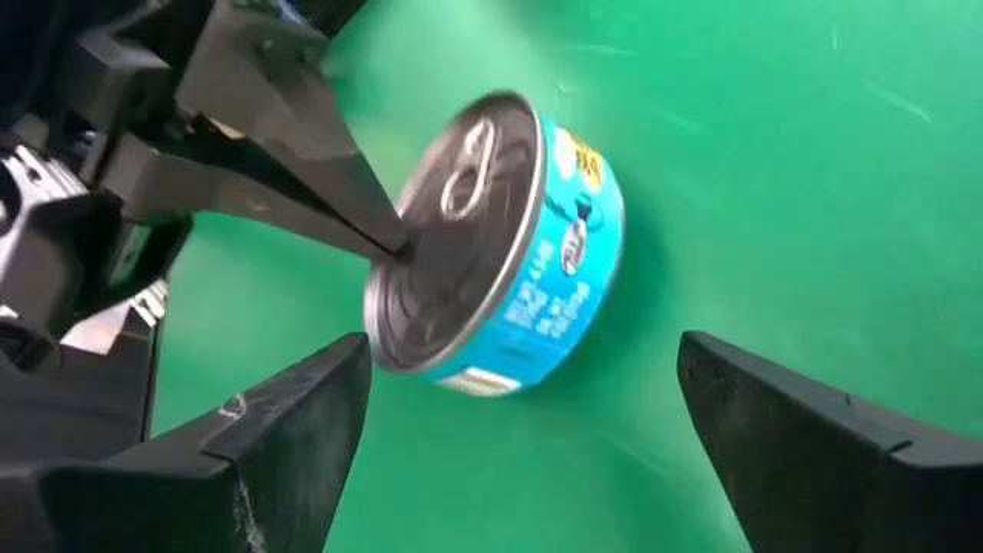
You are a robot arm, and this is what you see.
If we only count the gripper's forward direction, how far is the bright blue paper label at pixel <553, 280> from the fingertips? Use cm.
2.3
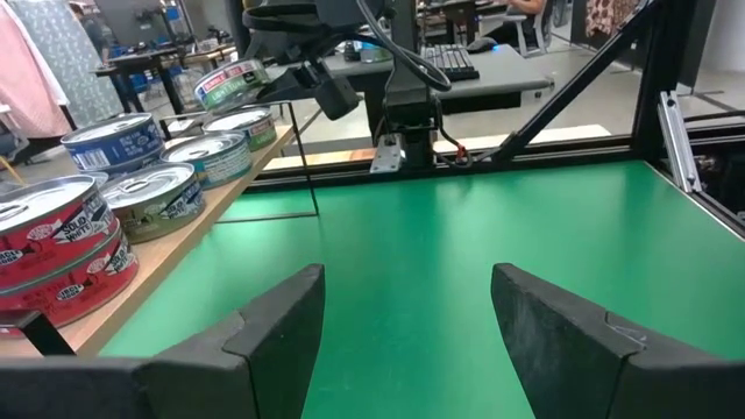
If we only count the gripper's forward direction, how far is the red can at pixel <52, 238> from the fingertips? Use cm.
8.6
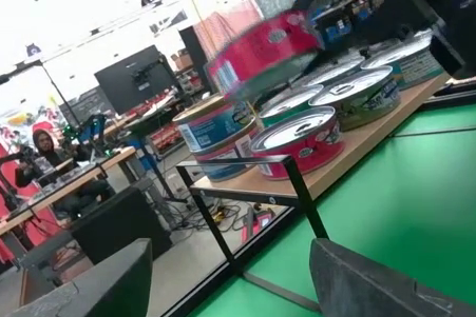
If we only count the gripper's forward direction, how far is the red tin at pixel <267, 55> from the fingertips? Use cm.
14.8
